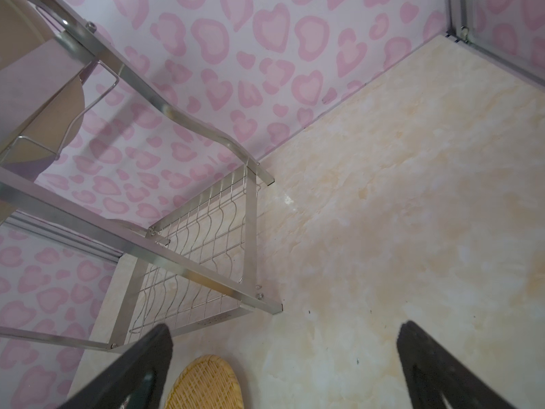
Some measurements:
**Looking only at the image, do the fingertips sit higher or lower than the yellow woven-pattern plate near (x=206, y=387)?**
The fingertips are higher in the image.

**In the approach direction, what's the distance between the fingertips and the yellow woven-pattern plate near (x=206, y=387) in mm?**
It's 134 millimeters.

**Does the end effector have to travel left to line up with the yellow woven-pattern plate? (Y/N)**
Y.

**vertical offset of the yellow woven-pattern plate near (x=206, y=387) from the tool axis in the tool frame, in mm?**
It's 301 millimeters down.

